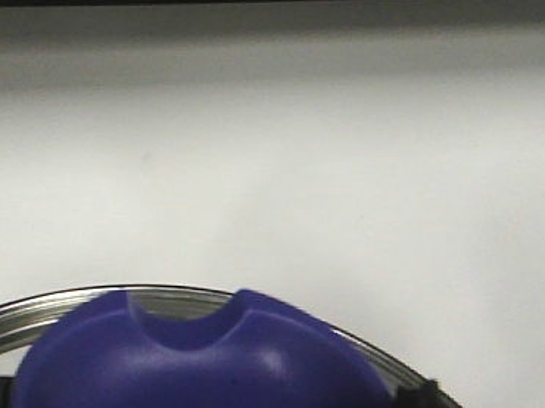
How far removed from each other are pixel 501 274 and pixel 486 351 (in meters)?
0.048

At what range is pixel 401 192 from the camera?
13.64 inches

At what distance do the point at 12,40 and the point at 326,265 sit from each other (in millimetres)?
174

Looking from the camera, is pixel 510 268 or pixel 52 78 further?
pixel 510 268

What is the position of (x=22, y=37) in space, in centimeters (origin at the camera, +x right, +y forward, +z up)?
(-9.2, 26.3, 6.1)

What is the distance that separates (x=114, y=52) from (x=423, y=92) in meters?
0.137

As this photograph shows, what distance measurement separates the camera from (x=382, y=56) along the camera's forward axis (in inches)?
12.42

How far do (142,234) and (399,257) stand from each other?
0.424 ft

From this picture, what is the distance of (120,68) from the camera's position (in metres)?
0.280

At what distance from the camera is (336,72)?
1.022ft

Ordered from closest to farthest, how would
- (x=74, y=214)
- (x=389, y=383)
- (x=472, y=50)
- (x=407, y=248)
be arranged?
1. (x=389, y=383)
2. (x=74, y=214)
3. (x=472, y=50)
4. (x=407, y=248)

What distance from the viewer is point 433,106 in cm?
33.4

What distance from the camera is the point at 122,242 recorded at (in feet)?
1.020

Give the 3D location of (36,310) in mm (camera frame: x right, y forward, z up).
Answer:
(-62, 185, -28)

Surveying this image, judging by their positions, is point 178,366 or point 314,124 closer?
point 178,366

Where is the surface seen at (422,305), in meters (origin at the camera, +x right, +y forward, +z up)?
(0.076, 0.378, -0.052)

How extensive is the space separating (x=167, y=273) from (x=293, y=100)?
0.311 ft

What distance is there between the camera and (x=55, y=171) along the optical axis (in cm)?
28.8

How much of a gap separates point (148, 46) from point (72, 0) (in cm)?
7.8

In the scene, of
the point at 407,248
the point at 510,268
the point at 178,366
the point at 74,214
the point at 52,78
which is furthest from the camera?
the point at 510,268

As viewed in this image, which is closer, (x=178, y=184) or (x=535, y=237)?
(x=178, y=184)

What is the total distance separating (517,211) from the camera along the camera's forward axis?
37.3cm

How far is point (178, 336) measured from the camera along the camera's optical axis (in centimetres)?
11.4
